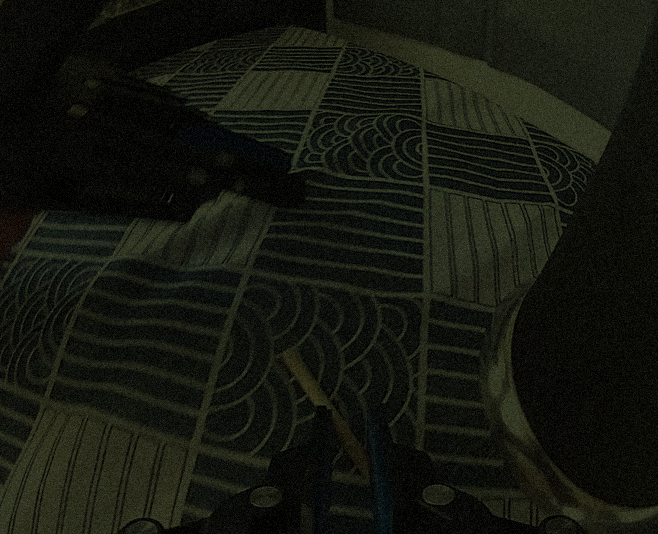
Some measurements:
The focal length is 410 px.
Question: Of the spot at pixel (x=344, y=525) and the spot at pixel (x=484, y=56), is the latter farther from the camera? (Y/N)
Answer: Y

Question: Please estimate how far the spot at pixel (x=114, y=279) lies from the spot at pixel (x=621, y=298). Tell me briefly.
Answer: approx 19.3 cm

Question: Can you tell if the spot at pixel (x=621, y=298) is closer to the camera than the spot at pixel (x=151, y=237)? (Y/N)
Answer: Y

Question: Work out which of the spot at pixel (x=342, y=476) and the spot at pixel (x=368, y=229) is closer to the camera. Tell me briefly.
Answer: The spot at pixel (x=342, y=476) is closer.

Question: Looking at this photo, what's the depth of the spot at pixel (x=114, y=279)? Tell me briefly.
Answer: Looks like 17.1 cm.

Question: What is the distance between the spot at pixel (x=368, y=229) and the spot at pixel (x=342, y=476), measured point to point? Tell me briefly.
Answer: About 11.1 cm.

